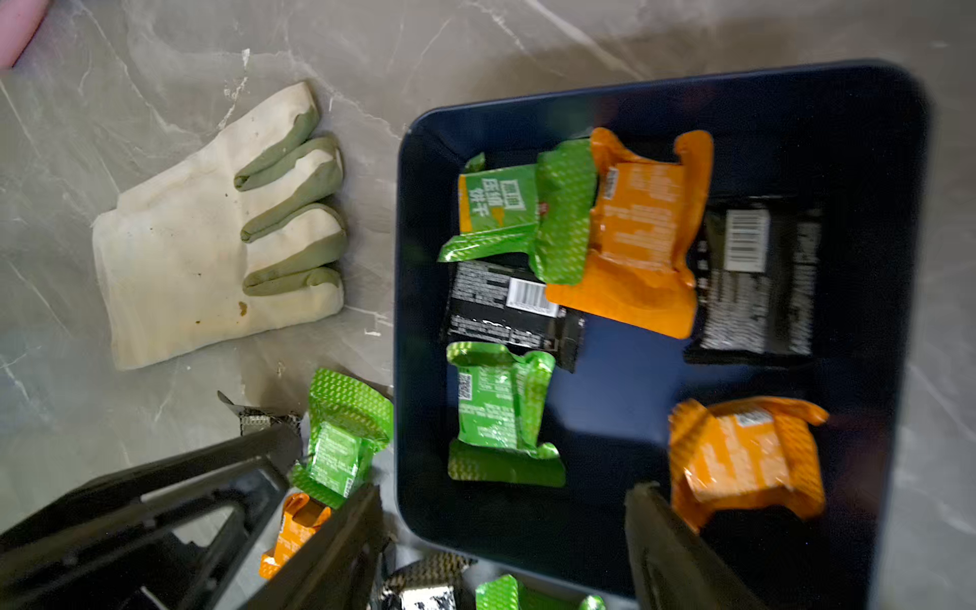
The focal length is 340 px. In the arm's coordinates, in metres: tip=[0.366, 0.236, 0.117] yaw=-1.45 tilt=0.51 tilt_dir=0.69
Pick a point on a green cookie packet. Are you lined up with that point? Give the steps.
Green cookie packet: pixel (503, 382)
Going straight down, the gripper lands at: (546, 400)
Offset right in the image ≈ -0.022 m
Offset up in the image ≈ 0.010 m
Image right, in the arm's axes = (cos(yaw), sin(yaw)) = (cos(-1.45), sin(-1.45)) = (0.121, -0.993)
Image up, in the arm's axes = (-sin(yaw), cos(yaw)) = (0.993, 0.121)
Move = offset right * image right + offset up * image up = -0.022 * (0.121, -0.993) + 0.010 * (0.993, 0.121) = (0.007, 0.023) m
New position = tip + move = (0.366, 0.236) + (0.007, 0.023) = (0.373, 0.259) m
Distance to move = sqrt(0.007^2 + 0.023^2) = 0.024 m
Lined up (within 0.02 m)? 0.024 >= 0.02, so no
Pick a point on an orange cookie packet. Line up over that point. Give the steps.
Orange cookie packet: pixel (743, 448)
Going straight down, the gripper lands at: (546, 400)
Offset right in the image ≈ 0.088 m
Offset up in the image ≈ -0.009 m
Image right, in the arm's axes = (cos(yaw), sin(yaw)) = (cos(-1.45), sin(-1.45)) = (0.121, -0.993)
Image up, in the arm's axes = (-sin(yaw), cos(yaw)) = (0.993, 0.121)
Move = offset right * image right + offset up * image up = 0.088 * (0.121, -0.993) + (-0.009) * (0.993, 0.121) = (0.002, -0.088) m
New position = tip + move = (0.366, 0.236) + (0.002, -0.088) = (0.368, 0.148) m
Distance to move = sqrt(0.002^2 + (-0.088)^2) = 0.088 m
Lined up before moving (within 0.02 m)? 0.088 >= 0.02, so no
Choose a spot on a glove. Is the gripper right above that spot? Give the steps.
Glove: pixel (215, 242)
Going straight down, the gripper lands at: (546, 400)
Offset right in the image ≈ -0.247 m
Offset up in the image ≈ 0.087 m
Image right, in the arm's axes = (cos(yaw), sin(yaw)) = (cos(-1.45), sin(-1.45)) = (0.121, -0.993)
Image up, in the arm's axes = (-sin(yaw), cos(yaw)) = (0.993, 0.121)
Move = offset right * image right + offset up * image up = -0.247 * (0.121, -0.993) + 0.087 * (0.993, 0.121) = (0.057, 0.256) m
New position = tip + move = (0.366, 0.236) + (0.057, 0.256) = (0.423, 0.492) m
Distance to move = sqrt(0.057^2 + 0.256^2) = 0.262 m
Lined up (within 0.02 m)? 0.262 >= 0.02, so no
